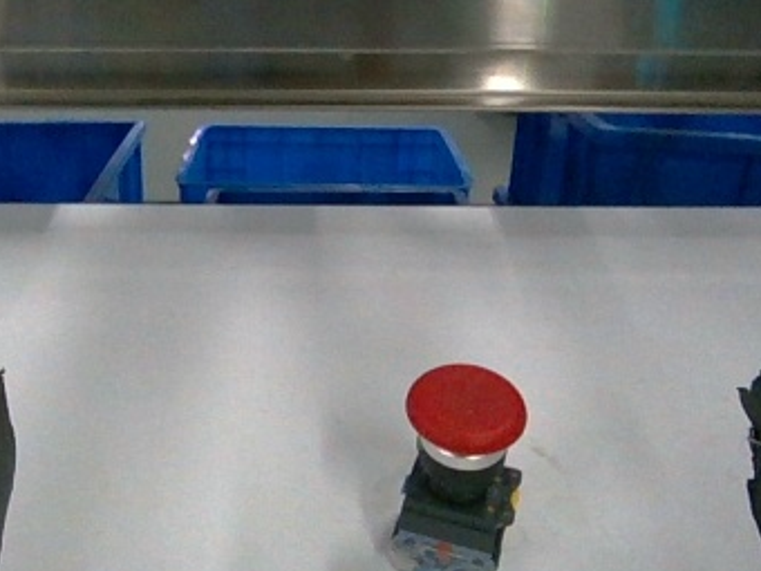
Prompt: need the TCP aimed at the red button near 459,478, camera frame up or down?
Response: Down.

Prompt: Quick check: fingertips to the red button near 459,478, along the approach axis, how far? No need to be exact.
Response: 13 cm.

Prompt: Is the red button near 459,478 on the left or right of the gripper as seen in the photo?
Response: Right.

